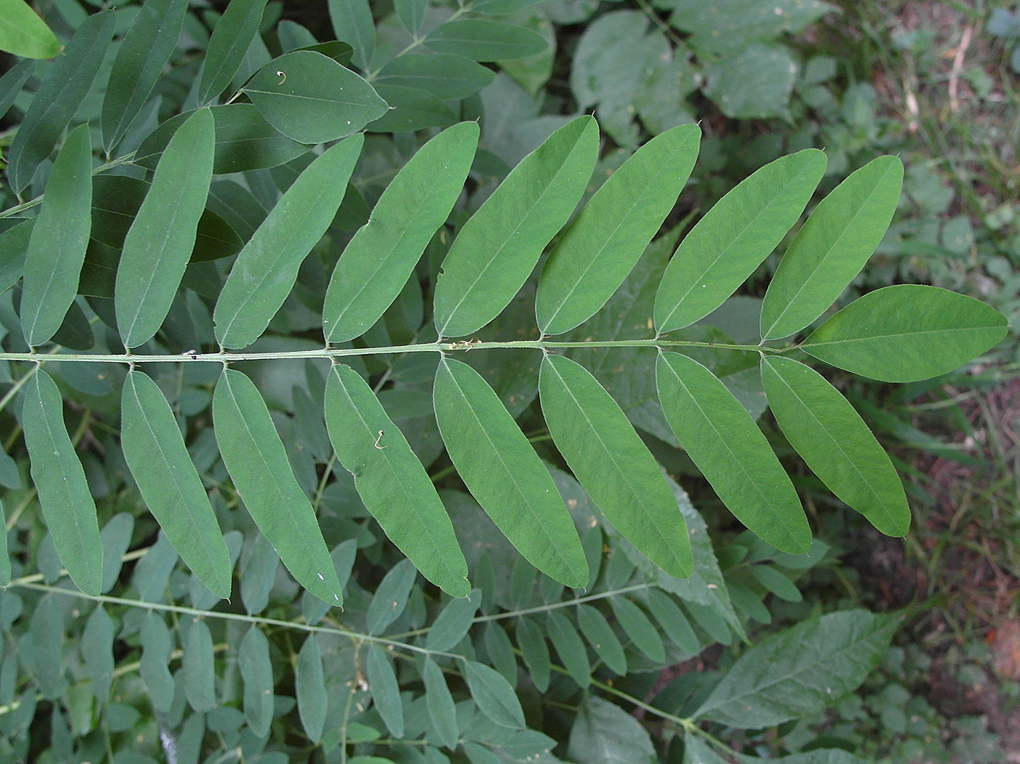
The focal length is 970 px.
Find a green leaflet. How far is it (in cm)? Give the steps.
Position in the image: (165, 231)
Endpoints: (125, 345), (205, 109)
Apparent size = sqrt((205 - 125)^2 + (345 - 109)^2) = 249 px
Real size ≈ 4.4 cm
Depth = focal length * real size / apparent size = 970 * 4.4 / 249 = 17.1 cm
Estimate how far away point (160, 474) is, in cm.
17.7
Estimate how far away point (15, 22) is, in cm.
15.0
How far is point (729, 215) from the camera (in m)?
0.171
